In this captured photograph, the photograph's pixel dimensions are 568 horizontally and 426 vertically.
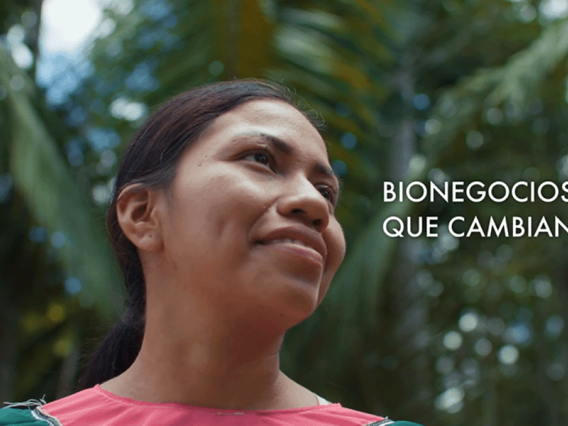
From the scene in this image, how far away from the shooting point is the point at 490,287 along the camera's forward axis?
553 cm

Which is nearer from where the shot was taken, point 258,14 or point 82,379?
point 82,379

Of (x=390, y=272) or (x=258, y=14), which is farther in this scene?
(x=390, y=272)

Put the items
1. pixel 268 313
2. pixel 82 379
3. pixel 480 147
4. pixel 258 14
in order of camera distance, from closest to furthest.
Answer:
pixel 268 313, pixel 82 379, pixel 258 14, pixel 480 147

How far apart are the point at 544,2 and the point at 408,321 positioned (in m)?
2.58

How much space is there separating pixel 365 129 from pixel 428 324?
4.00 ft

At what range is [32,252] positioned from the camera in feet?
16.3

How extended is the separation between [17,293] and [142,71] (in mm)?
1901

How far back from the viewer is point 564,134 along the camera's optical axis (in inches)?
215

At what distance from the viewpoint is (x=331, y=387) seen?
13.0 ft

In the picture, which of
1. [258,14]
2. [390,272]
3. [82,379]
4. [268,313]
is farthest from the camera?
[390,272]

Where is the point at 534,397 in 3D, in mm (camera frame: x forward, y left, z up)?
(6232, -1990, -1465)

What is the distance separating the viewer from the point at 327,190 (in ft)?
4.52

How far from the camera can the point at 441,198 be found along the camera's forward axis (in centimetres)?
447

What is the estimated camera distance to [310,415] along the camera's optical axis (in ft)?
4.29

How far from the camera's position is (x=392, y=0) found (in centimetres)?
421

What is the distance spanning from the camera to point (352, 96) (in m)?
4.07

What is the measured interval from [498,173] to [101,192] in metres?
2.39

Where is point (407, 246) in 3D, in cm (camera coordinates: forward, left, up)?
(437, -68, -19)

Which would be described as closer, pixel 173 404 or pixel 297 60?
pixel 173 404

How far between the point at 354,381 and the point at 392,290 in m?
0.53

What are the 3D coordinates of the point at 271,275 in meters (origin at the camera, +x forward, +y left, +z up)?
(1.17, 0.02, -0.09)

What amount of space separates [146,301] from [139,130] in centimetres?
32
